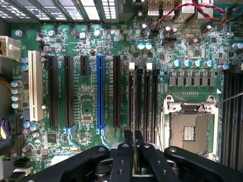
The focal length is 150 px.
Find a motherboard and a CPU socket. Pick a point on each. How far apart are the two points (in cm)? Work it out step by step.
Motherboard: at (88, 102), depth ≈ 19.6 cm
CPU socket: at (188, 127), depth ≈ 19.6 cm
Difference in the image plane ≈ 13.6 cm
Depth difference = 19.6 - 19.6 = 0.0 cm
Distance = √(difference in the image plane² + depth difference²) = √(13.6² + 0.0²) = 13.6 cm
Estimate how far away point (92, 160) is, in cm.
9.4
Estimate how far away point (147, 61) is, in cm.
19.0
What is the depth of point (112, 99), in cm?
19.5
